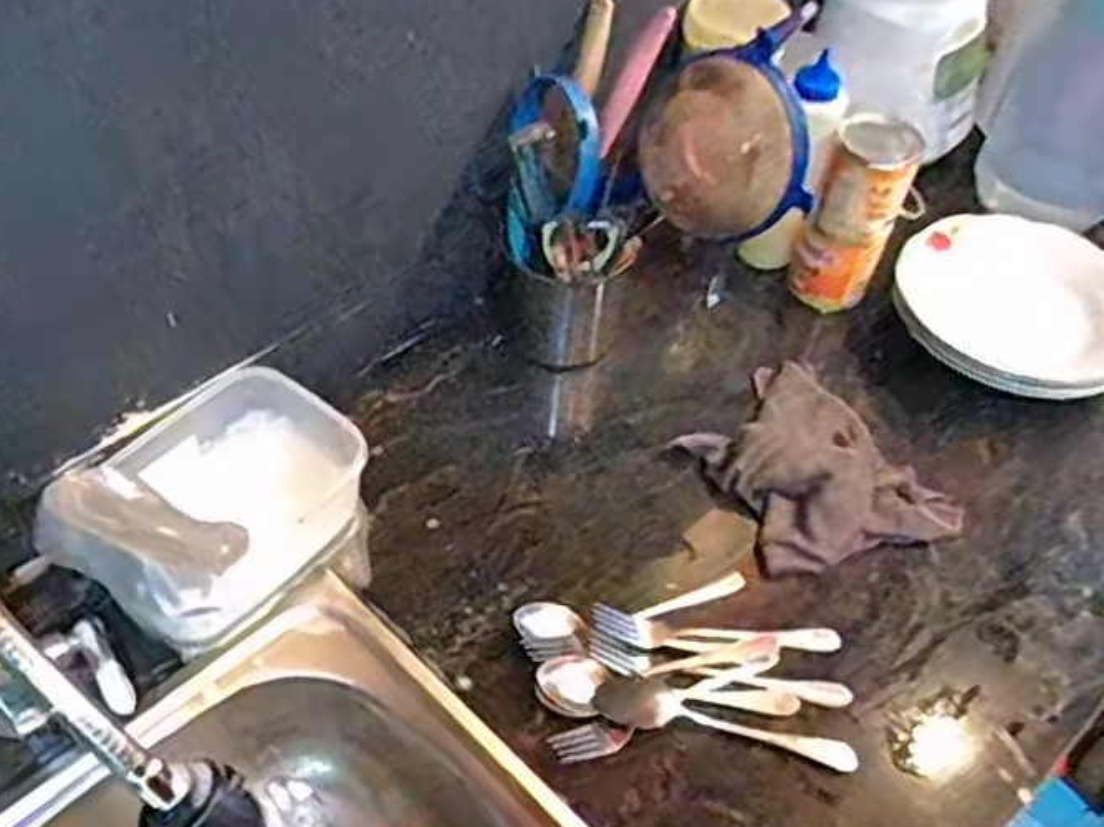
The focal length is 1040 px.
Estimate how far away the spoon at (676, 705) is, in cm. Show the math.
Edge pixels: (594, 699), (856, 754)
Real size across the line of sight ~ 18.4 cm
Size in the image = sqrt((856 - 594)**2 + (754 - 699)**2) = 268 px
Depth = focal length * real size / size in the image = 1040 * 18.4 / 268 = 71.4 cm
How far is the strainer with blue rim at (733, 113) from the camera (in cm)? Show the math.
Edge pixels: (802, 11), (682, 235)
Real size across the line of sight ~ 17.8 cm
Size in the image = sqrt((802 - 682)**2 + (235 - 11)**2) = 254 px
Depth = focal length * real size / size in the image = 1040 * 17.8 / 254 = 72.9 cm
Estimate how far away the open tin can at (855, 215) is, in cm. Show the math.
Edge pixels: (900, 122), (821, 314)
Real size across the line of sight ~ 18.3 cm
Size in the image = sqrt((900 - 821)**2 + (314 - 122)**2) = 208 px
Depth = focal length * real size / size in the image = 1040 * 18.3 / 208 = 91.5 cm
